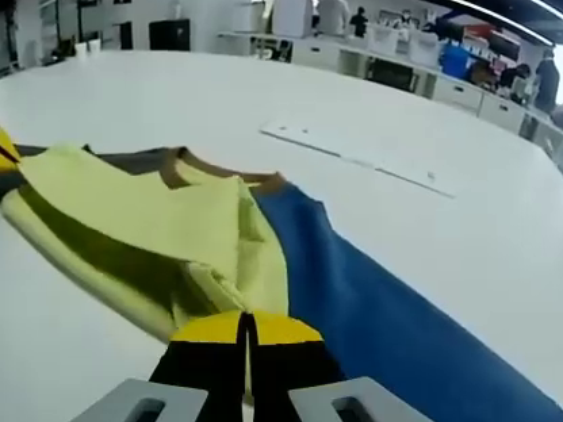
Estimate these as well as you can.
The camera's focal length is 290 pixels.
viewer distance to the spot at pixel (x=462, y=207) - 12 inches
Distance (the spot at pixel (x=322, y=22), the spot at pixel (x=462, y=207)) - 157 inches
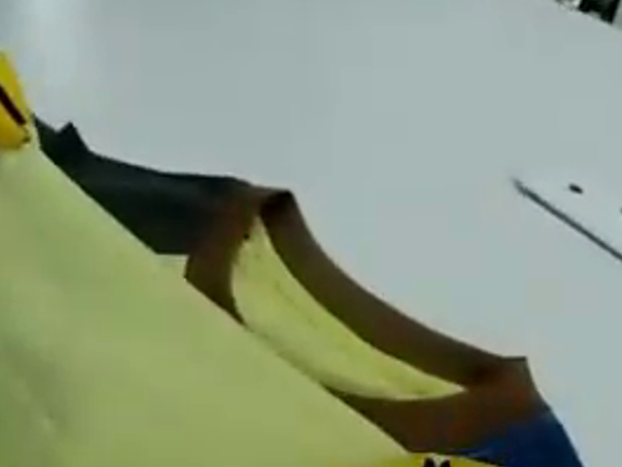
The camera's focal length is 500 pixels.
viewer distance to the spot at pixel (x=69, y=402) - 6 inches
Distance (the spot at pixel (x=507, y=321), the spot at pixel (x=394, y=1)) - 20 inches
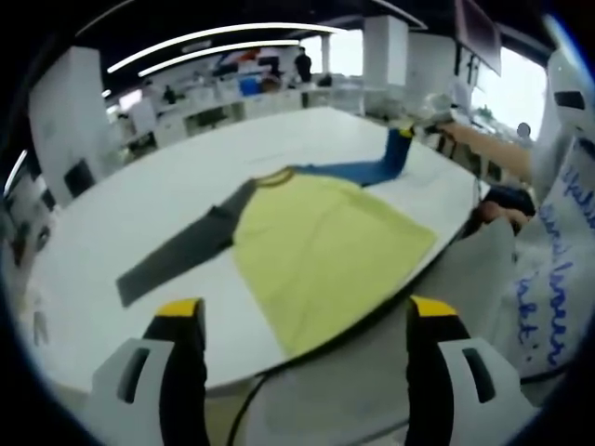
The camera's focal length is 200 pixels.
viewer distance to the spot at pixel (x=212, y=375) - 7 inches
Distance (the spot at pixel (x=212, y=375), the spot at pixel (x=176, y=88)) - 271 inches
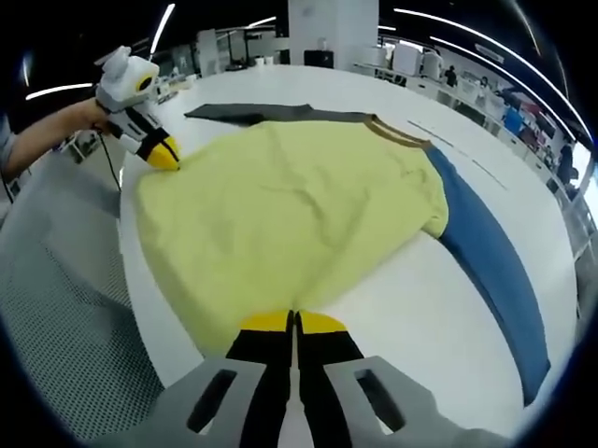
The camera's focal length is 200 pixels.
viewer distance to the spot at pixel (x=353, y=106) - 16 inches
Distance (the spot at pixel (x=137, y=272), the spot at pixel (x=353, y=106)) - 20 inches
